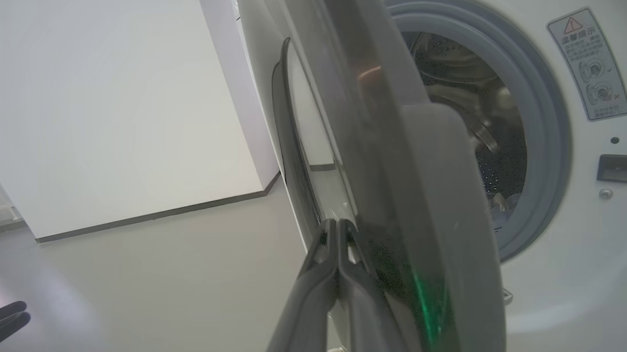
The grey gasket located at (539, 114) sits 9.3 inches from the camera.
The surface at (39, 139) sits 76.8 inches from the camera.
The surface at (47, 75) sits 71.0 inches from the camera.
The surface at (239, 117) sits 72.7 inches from the camera.
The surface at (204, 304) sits 38.8 inches from the camera.
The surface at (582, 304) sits 9.6 inches from the camera.
